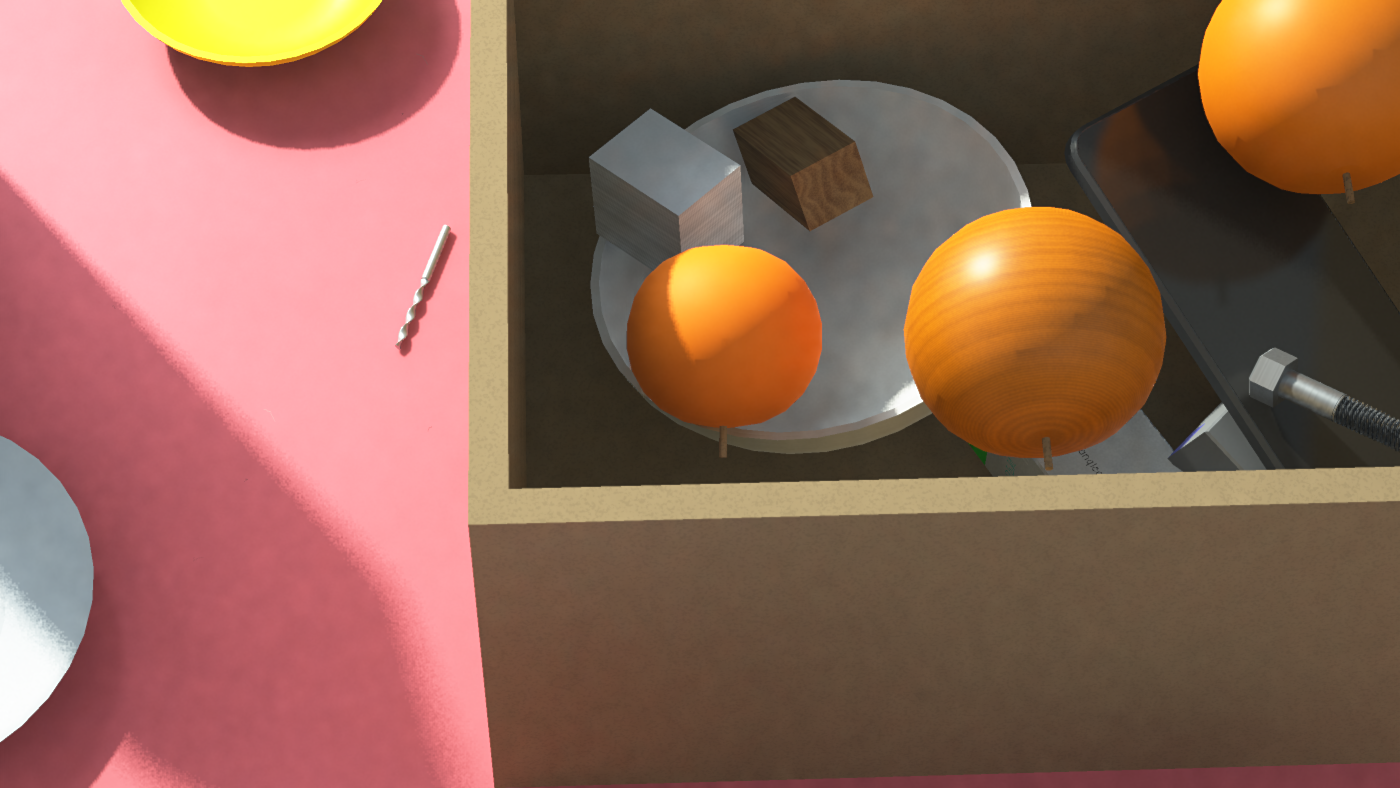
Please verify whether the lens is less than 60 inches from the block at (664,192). yes
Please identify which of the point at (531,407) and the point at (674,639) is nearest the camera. the point at (674,639)
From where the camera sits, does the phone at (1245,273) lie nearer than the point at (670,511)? no
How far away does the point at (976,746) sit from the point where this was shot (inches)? 38.4 inches
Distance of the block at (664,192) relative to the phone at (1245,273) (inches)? 7.7 inches
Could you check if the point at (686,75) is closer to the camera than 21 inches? no
